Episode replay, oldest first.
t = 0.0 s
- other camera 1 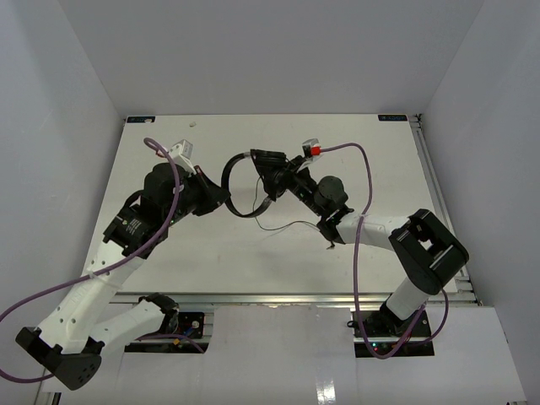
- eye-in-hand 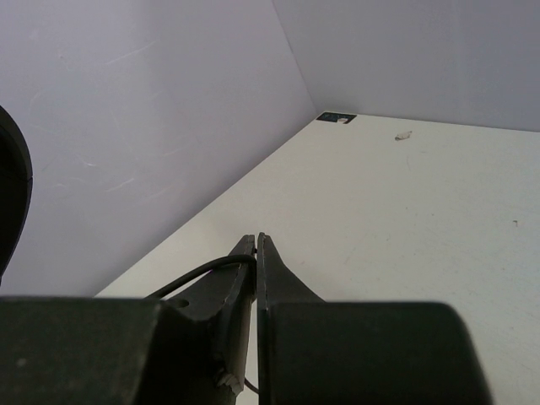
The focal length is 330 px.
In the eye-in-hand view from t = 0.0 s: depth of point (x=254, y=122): 0.758 m
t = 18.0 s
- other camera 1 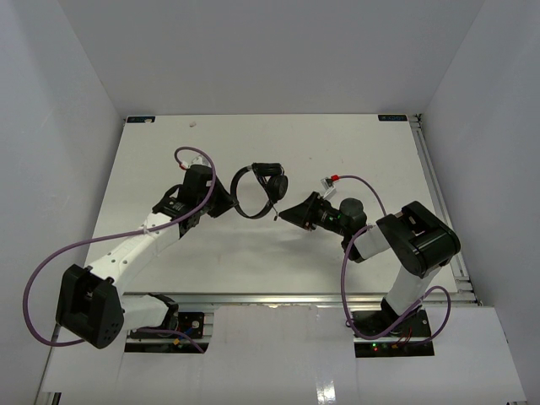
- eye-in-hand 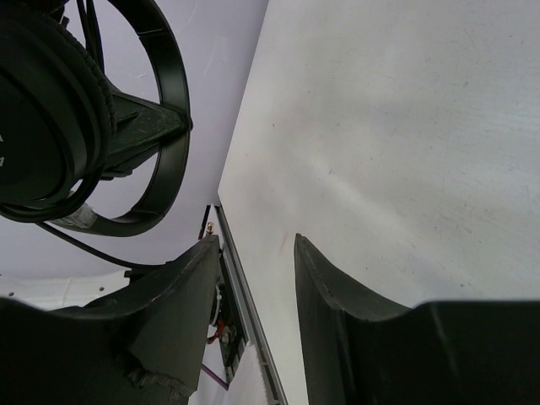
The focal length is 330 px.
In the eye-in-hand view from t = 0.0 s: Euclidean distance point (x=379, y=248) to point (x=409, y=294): 0.079 m
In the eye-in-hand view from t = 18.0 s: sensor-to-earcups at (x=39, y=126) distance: 0.107 m
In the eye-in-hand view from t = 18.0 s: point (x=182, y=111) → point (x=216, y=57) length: 0.504 m
